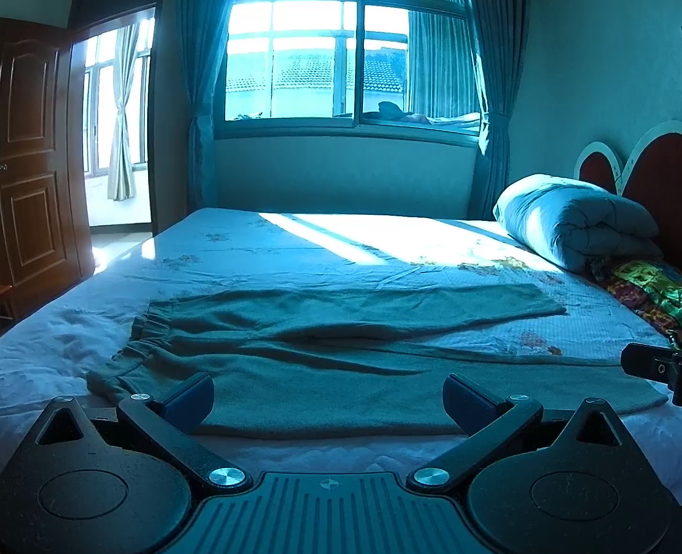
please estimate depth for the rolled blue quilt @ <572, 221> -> 0.94 m
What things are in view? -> Bed, pants, rolled quilt, window, curtains, door, gripper
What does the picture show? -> A gripper faces a bed in a sunlit bedroom, with a pair of pants laid flat on the sheet and a rolled quilt near the headboard.
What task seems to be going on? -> The gripper seems to be about to fold the pants on the bed.
